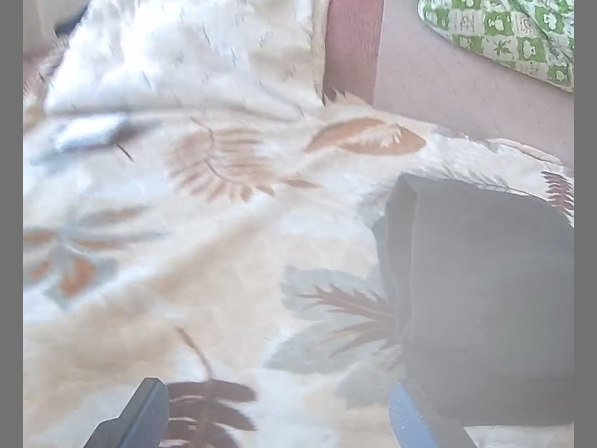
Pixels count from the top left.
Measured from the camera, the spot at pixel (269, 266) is 0.269m away.
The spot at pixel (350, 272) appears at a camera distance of 0.274m.
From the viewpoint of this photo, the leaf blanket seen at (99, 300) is 0.206m away.
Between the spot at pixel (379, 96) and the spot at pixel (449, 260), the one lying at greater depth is the spot at pixel (379, 96).
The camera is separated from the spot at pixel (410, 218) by 0.281m.
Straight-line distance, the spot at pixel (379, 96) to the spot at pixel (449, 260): 0.397m.
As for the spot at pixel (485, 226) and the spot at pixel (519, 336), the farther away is the spot at pixel (485, 226).
